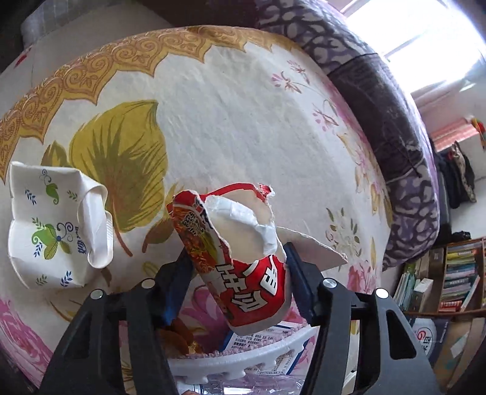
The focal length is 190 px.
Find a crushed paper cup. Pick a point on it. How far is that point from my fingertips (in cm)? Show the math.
Where the fingertips would meet: at (238, 249), depth ≈ 13.1 cm
Crushed paper cup: at (227, 231), depth ≈ 8.9 cm
Ahead = object depth − fingertip depth = 8.9 − 13.1 = -4.2 cm
Right of the fingertips ≈ -0.6 cm
Down from the fingertips ≈ -2.0 cm
Distance = √(ahead² + right² + down²) = √((-4.2)² + (-0.6)² + (-2.0)²) = 4.7 cm
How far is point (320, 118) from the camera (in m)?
0.21
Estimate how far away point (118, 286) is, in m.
0.10
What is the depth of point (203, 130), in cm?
14.9
